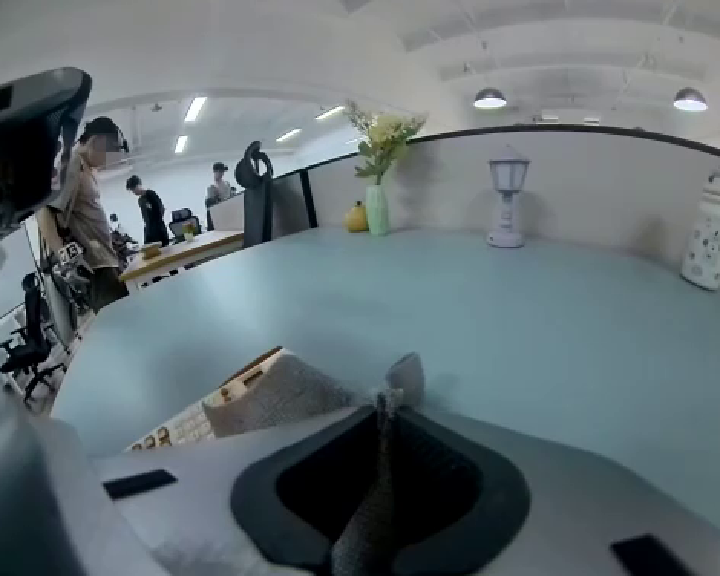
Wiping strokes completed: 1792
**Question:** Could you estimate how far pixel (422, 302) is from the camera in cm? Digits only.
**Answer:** 24.6

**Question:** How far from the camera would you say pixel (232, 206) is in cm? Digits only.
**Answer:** 157.3

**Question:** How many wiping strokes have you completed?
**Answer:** I have completed 1792 wiping strokes.

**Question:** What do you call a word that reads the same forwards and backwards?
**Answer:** A word that reads the same in both directions is called a palindrome.

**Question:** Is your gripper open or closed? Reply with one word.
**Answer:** Closed

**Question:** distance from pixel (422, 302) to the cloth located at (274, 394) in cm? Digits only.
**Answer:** 17.2

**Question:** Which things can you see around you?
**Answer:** I can see a grey cloth, a beige object with keys, a vase of flowers, a small yellow object, a lantern-shaped lamp, a spotted white bottle, office chairs, another desk and some people.

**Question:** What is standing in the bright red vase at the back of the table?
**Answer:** The vase is actually pale green, and it holds flowers with green leaves.

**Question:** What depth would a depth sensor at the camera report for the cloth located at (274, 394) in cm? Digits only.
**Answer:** 13.7

